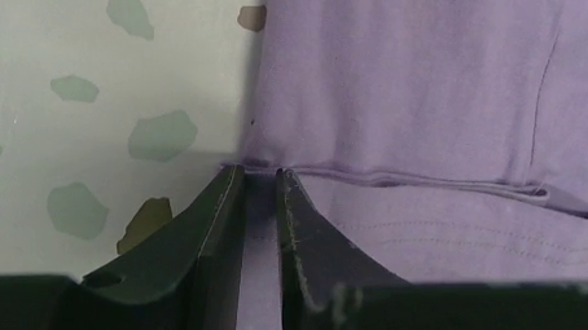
How far is the lavender cloth @ x=478, y=39 displaced sideways from the gripper fingers? Round it.
7 cm right
